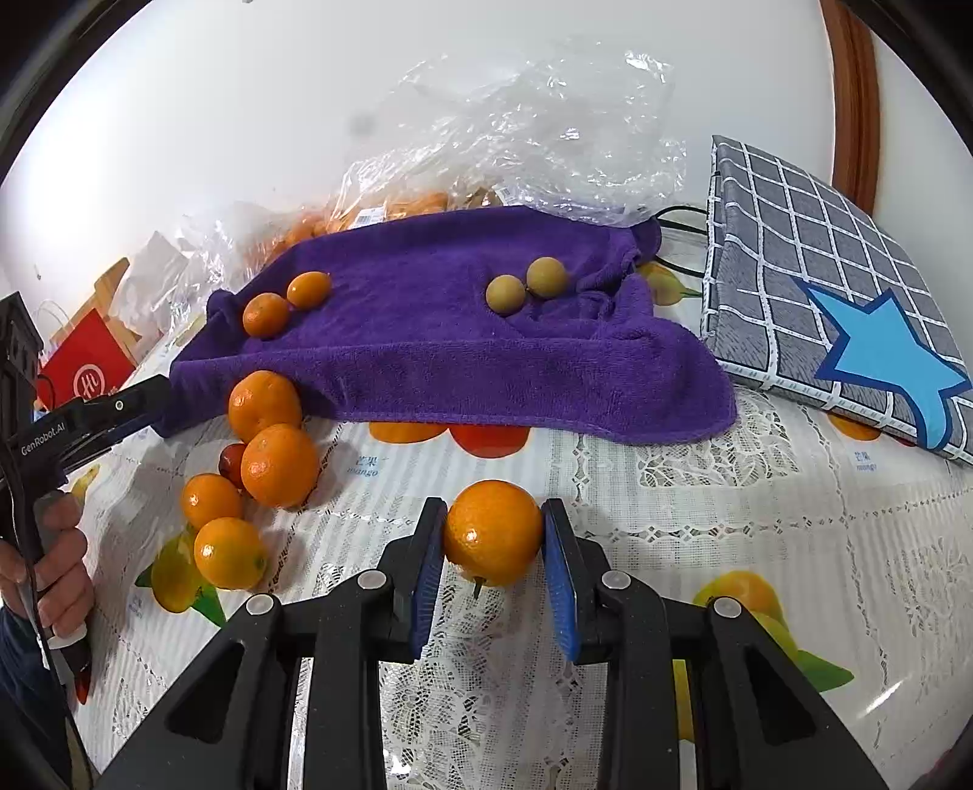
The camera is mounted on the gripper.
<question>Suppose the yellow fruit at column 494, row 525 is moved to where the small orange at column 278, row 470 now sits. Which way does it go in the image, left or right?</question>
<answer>Left.</answer>
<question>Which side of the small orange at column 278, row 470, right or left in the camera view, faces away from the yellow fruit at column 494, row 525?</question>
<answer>Left.</answer>
